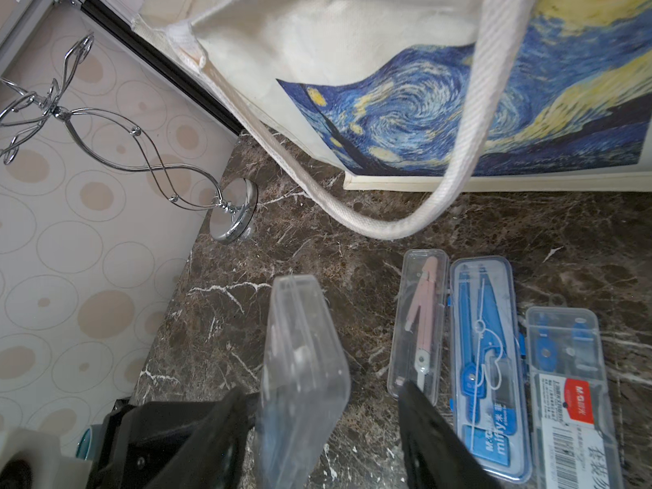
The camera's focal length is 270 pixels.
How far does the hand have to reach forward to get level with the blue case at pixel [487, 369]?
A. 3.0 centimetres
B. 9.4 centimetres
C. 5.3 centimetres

B

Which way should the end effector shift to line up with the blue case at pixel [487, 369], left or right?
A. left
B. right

B

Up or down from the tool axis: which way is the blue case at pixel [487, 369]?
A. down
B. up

A

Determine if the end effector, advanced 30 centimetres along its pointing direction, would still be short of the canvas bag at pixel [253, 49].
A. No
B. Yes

A

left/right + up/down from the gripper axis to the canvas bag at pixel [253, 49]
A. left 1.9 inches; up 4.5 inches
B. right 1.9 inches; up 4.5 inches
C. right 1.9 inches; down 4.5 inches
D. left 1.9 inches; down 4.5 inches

A

